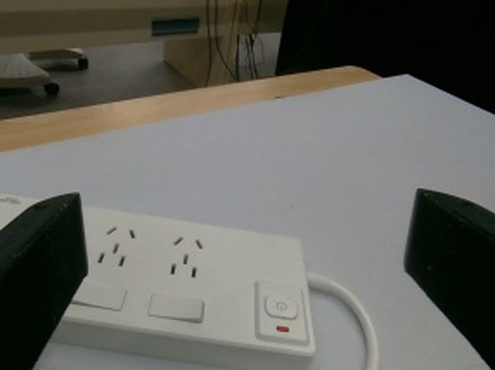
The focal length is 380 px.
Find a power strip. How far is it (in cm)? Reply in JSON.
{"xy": [191, 294], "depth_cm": 21.4}
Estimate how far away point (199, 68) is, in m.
1.92
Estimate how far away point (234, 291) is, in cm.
21.9
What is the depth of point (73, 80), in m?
1.94
